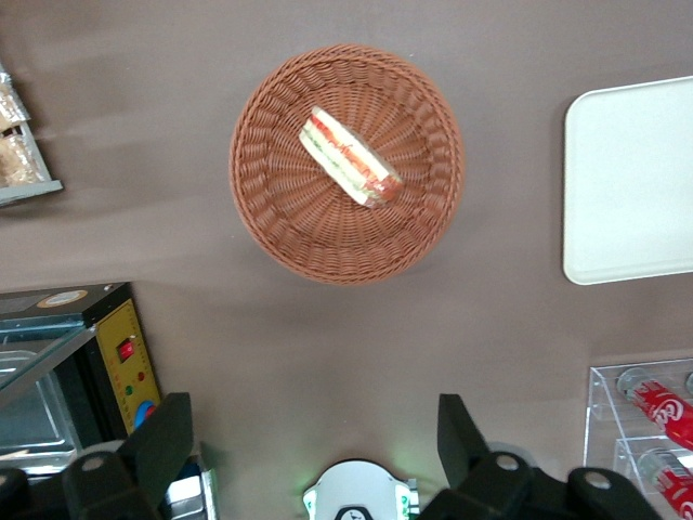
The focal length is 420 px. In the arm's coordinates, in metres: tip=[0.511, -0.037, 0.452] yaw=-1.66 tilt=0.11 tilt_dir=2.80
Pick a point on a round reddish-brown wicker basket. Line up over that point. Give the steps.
Round reddish-brown wicker basket: pixel (336, 241)
Where the gripper would land: (347, 217)
Error right in the image ~ -0.016 m
Error up in the image ~ -0.034 m
Image right, in the arm's axes = (cos(yaw), sin(yaw)) = (cos(-1.66), sin(-1.66)) = (-0.089, -0.996)
Image up, in the arm's axes = (-sin(yaw), cos(yaw)) = (0.996, -0.089)
Move = error right * image right + error up * image up = -0.016 * (-0.089, -0.996) + (-0.034) * (0.996, -0.089) = (-0.032, 0.019) m
New position = tip + move = (0.511, -0.037) + (-0.032, 0.019) = (0.479, -0.018) m
Length of the move = sqrt((-0.032)**2 + 0.019**2) = 0.037 m
Lined up already (within 0.02 m)? 0.037 >= 0.02, so no
